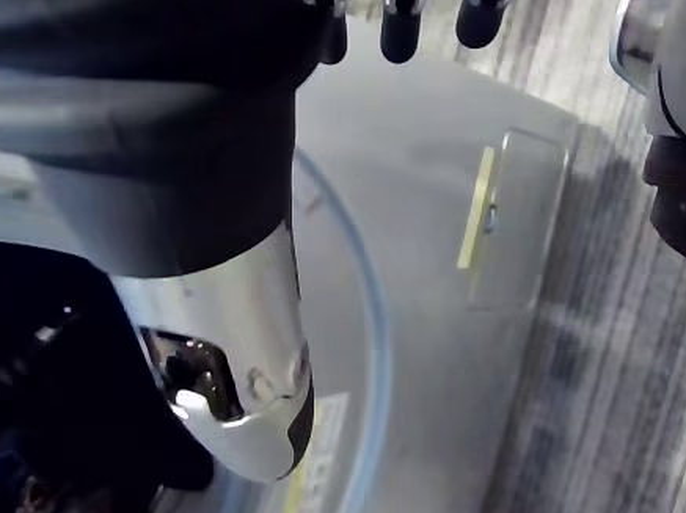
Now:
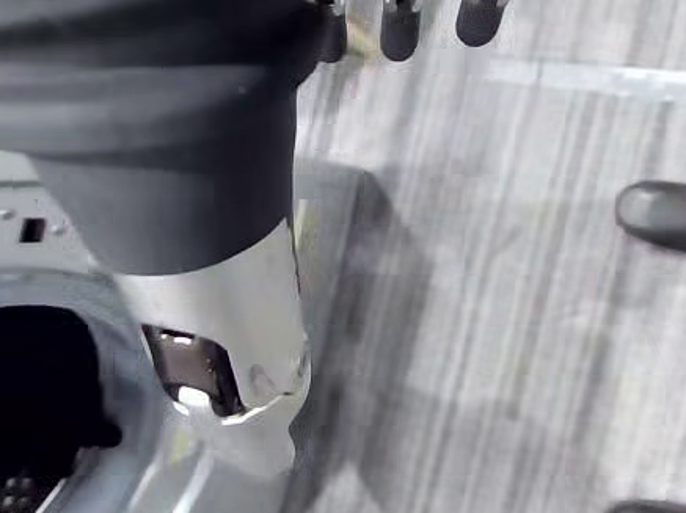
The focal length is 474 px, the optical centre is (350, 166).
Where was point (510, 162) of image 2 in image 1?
out of view
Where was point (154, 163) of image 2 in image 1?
on the gripper
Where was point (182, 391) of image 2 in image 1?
on the gripper
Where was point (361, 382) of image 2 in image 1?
[581, 453]
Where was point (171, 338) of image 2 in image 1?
on the gripper
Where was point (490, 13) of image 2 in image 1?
on the gripper
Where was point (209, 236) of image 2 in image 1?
on the gripper
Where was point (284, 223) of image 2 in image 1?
on the gripper
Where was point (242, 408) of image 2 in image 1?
on the gripper
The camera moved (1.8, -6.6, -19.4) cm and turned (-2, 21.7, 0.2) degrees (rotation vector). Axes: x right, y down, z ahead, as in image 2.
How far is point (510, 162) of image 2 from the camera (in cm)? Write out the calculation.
In image 1: out of view, so can't triangulate
Depth by eye ≈ 59.7 cm
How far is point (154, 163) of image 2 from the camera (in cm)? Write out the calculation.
In image 1: it moves with the camera, so can't triangulate
Depth by eye ≈ 5.8 cm
